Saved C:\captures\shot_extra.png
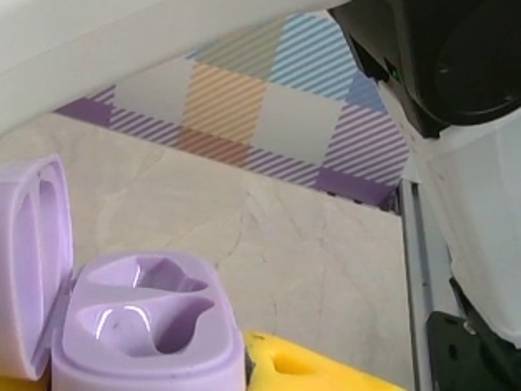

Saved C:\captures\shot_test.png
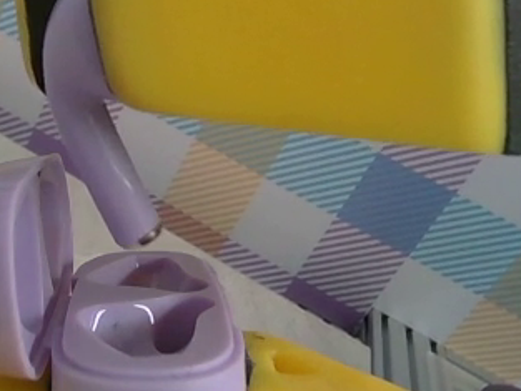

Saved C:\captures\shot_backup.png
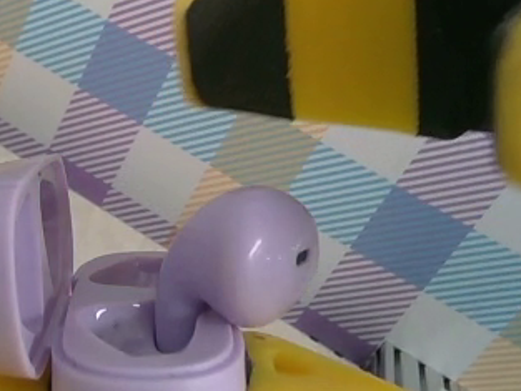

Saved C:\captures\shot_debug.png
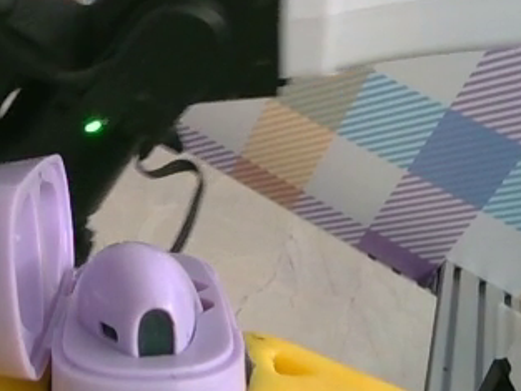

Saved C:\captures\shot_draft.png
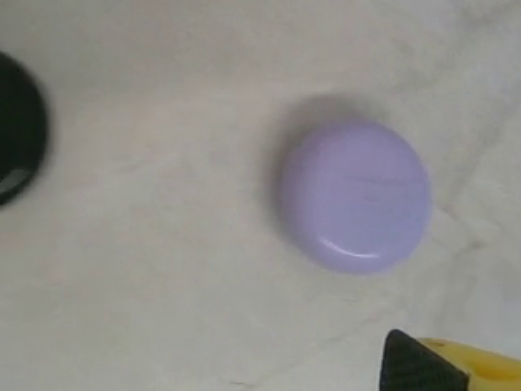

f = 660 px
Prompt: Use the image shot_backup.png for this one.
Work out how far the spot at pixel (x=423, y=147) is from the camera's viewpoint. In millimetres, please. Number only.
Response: 691

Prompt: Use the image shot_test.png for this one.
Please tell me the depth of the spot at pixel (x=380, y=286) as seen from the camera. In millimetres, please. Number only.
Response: 772

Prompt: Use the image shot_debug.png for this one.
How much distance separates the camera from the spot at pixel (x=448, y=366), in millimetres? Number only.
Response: 667

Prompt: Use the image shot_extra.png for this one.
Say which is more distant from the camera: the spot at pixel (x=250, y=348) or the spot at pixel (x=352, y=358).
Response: spot at pixel (x=352, y=358)

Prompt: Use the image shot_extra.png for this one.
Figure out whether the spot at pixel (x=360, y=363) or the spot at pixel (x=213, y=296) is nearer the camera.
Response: spot at pixel (x=213, y=296)

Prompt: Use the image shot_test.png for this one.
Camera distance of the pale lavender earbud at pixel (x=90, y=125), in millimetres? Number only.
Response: 72

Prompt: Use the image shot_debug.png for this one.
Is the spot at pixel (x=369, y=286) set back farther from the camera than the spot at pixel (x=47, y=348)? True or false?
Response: true

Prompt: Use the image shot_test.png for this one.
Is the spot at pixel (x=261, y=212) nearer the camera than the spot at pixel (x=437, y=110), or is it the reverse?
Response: spot at pixel (x=437, y=110)

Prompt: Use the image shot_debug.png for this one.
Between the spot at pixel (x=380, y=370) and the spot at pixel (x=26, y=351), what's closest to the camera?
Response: spot at pixel (x=26, y=351)

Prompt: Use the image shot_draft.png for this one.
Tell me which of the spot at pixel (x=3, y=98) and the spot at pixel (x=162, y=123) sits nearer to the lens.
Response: spot at pixel (x=3, y=98)

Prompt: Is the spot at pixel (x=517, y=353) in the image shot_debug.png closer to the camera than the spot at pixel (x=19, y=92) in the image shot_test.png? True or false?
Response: true

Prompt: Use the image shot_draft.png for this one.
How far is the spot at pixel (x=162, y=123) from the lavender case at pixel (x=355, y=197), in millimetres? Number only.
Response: 66

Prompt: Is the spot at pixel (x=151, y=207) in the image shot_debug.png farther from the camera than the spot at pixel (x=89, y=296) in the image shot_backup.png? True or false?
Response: true

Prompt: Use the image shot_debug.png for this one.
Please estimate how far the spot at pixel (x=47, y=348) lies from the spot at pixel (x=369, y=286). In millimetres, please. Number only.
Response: 658

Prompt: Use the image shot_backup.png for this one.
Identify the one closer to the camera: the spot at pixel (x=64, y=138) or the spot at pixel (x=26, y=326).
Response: spot at pixel (x=26, y=326)

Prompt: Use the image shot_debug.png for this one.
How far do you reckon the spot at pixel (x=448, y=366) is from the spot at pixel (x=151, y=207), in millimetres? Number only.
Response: 317

